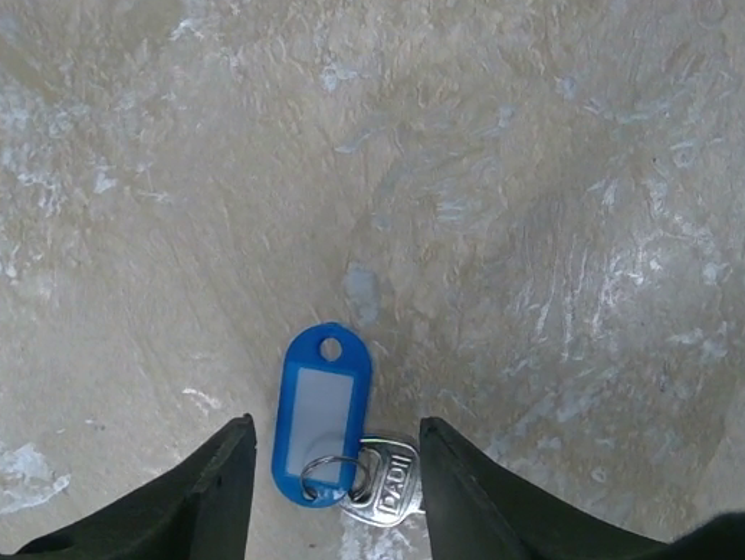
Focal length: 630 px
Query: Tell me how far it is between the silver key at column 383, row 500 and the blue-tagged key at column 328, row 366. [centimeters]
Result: 3.9 cm
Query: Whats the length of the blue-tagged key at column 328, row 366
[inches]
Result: 1.9 in
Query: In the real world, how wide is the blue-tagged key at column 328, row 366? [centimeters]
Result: 2.3 cm
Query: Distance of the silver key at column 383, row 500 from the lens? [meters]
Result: 0.165 m
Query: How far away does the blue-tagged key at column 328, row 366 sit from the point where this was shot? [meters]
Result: 0.158 m
